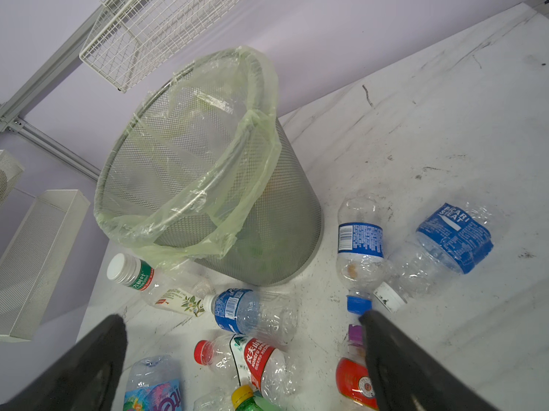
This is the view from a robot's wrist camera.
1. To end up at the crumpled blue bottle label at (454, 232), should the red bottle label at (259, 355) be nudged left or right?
right
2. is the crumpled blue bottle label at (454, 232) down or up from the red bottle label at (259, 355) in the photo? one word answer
up
